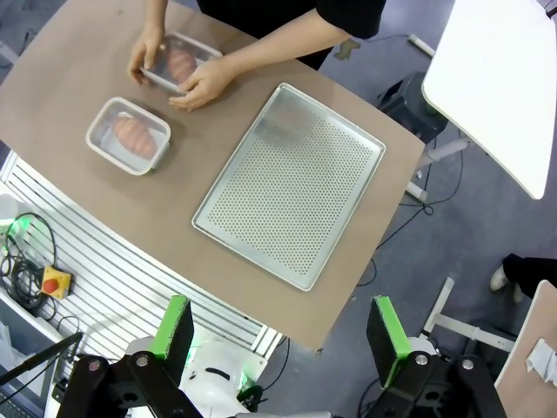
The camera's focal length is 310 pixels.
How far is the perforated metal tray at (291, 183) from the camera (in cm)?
74.6
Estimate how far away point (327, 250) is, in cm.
71.3
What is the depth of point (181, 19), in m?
0.716
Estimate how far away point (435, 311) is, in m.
1.644
